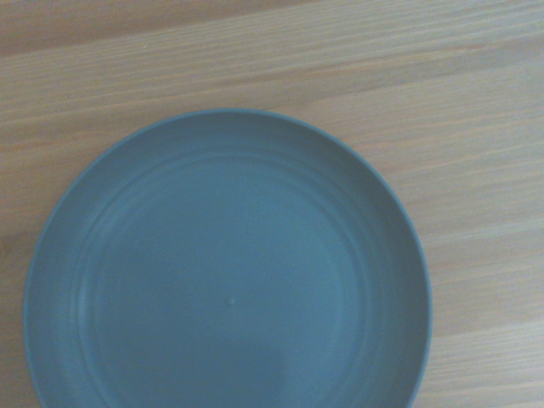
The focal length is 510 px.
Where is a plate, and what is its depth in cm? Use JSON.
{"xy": [229, 263], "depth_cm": 28.6}
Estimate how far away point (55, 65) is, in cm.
30.4
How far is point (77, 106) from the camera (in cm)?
29.8
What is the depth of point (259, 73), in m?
0.300
